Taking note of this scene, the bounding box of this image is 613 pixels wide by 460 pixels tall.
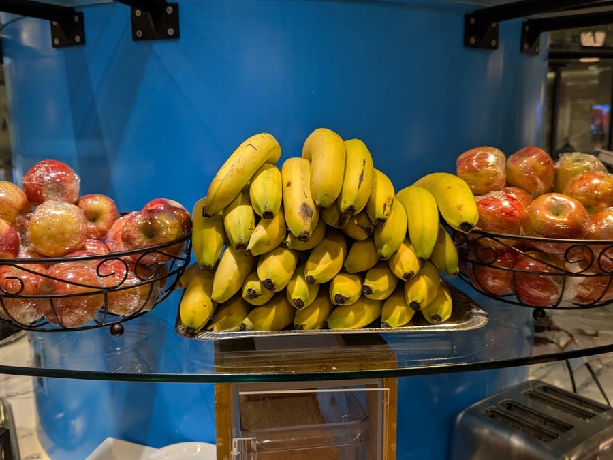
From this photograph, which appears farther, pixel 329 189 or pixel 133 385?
pixel 133 385

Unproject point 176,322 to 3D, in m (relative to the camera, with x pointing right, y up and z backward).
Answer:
(-0.16, -0.12, -0.69)

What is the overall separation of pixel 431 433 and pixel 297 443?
41 centimetres

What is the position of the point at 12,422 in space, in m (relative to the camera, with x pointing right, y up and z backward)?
(-0.61, -0.40, -1.13)

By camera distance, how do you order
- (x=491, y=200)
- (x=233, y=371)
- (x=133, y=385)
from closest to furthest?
(x=233, y=371) → (x=491, y=200) → (x=133, y=385)

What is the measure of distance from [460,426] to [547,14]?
801 millimetres

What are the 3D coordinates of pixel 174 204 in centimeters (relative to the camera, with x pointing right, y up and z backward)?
(-18, 3, -76)

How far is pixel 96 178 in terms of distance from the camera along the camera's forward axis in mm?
916

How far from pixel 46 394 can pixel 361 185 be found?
2.61 ft

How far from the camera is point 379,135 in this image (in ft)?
2.95

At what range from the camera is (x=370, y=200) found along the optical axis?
2.18ft

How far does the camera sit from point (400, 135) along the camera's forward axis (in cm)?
91

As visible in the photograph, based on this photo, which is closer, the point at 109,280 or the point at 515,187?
the point at 109,280

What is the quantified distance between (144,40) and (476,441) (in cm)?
89

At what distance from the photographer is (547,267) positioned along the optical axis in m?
0.70

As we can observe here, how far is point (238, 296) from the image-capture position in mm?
694

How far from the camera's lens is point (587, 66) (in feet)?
8.99

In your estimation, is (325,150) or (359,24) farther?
(359,24)

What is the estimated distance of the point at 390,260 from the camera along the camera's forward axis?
2.24ft

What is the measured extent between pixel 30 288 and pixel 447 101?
0.69 meters

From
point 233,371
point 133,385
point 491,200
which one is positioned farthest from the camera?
point 133,385

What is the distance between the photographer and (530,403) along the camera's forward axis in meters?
1.12

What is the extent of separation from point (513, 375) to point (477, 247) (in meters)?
0.55
